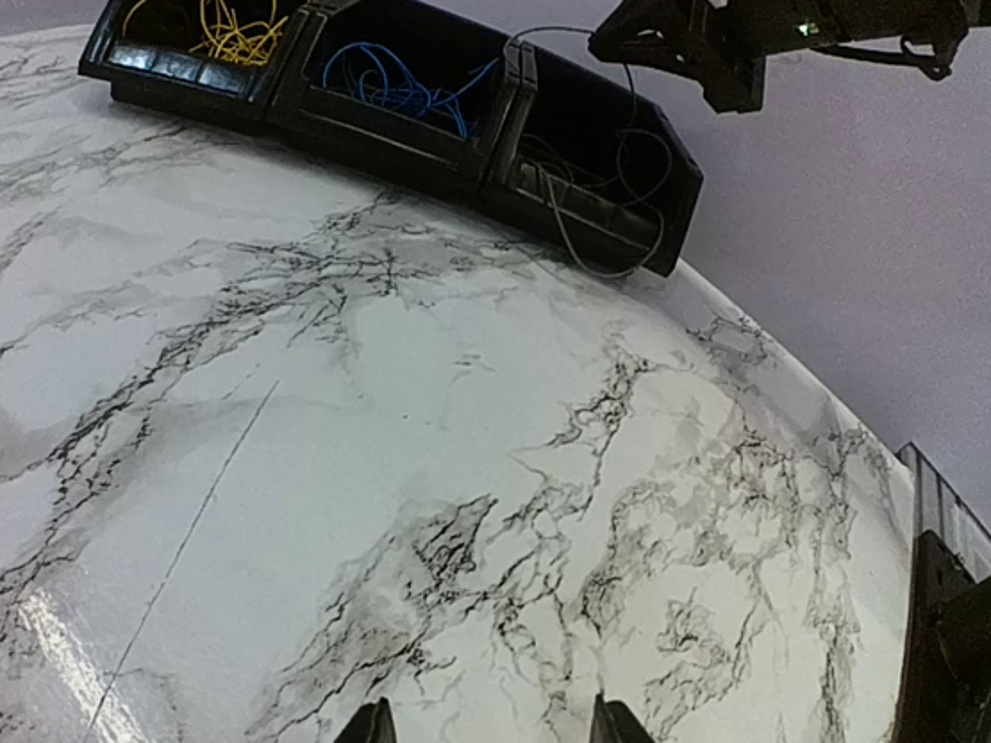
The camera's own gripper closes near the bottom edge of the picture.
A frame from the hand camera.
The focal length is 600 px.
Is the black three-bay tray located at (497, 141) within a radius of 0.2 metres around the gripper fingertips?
No
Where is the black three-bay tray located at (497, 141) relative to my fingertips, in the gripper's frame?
Right: 0.003 metres, up: 0.096 metres, forward: 0.267 metres
